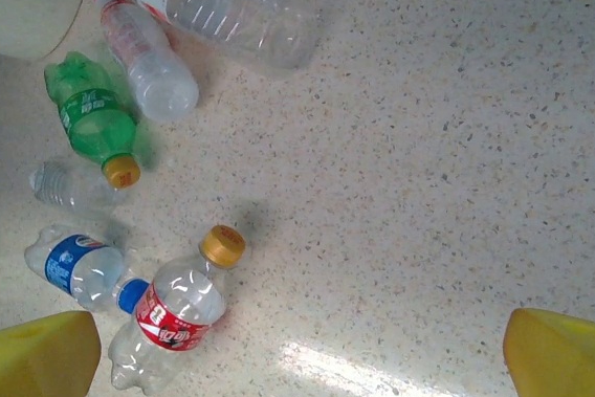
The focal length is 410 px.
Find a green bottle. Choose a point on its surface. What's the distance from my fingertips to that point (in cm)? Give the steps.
Where the fingertips would meet: at (299, 332), depth: about 9.3 cm
Green bottle: at (100, 129), depth: about 38.0 cm
Ahead = object depth - fingertip depth = 38.0 - 9.3 = 28.7 cm
Right of the fingertips: about -18.2 cm
Down from the fingertips: about -8.2 cm
Straight-line distance = sqrt(ahead^2 + right^2 + down^2) = sqrt(28.7^2 + (-18.2)^2 + (-8.2)^2) = 35.0 cm
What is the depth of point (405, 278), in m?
0.263
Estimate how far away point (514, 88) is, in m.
0.236
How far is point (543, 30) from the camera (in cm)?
23.0
